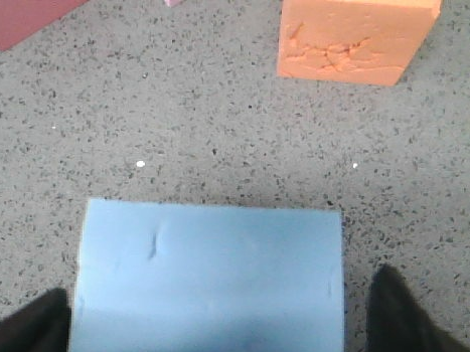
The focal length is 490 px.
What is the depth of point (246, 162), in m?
0.24
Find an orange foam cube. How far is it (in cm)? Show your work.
Pixel: (346, 40)
Endpoints: (280, 42), (421, 42)
Span in pixels = 421 - 280 = 141 px
Physical span ~ 6.0 cm
Distance = focal length * physical span / span in pixels = 490 * 6.0 / 141 = 20.9 cm
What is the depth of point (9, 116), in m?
0.24
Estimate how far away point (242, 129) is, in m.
0.24
